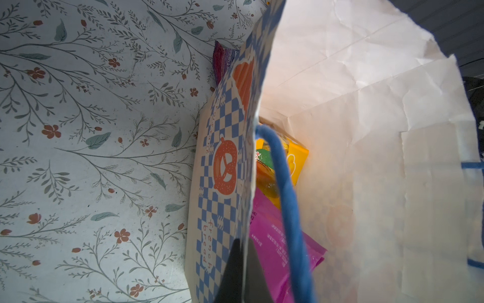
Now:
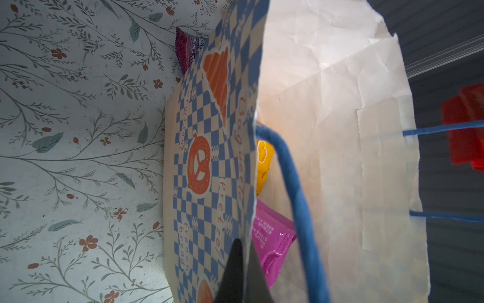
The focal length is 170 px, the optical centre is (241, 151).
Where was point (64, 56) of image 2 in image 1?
[118, 65]
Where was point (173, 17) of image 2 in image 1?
[212, 31]
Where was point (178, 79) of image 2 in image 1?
[212, 89]
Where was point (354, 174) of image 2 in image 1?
[392, 201]
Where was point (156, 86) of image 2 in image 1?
[192, 94]
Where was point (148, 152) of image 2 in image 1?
[180, 156]
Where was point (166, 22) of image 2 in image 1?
[205, 35]
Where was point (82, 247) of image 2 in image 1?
[116, 238]
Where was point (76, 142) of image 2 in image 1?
[120, 141]
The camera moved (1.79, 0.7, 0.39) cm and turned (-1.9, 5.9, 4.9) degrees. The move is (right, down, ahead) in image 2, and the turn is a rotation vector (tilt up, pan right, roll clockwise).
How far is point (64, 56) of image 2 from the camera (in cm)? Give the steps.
In image 1: (118, 65)
Lens distortion: small, but non-square pixels can throw off triangulation
Depth by eye: about 24.4 cm
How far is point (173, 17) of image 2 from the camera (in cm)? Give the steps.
In image 1: (212, 31)
Lens distortion: small, but non-square pixels can throw off triangulation
Depth by eye: about 34.1 cm
